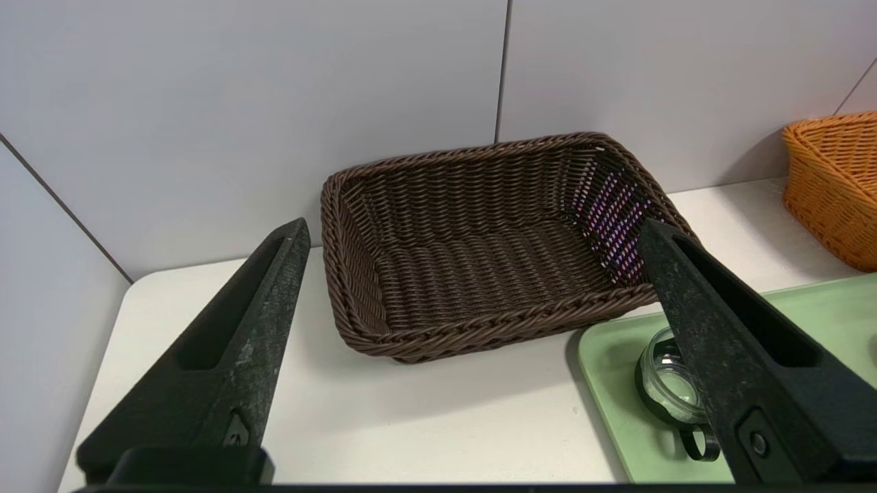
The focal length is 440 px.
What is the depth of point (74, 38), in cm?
30.3
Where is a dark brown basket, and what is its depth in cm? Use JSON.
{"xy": [482, 257], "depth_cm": 46.7}
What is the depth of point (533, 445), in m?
0.351
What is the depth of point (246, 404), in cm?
7.7
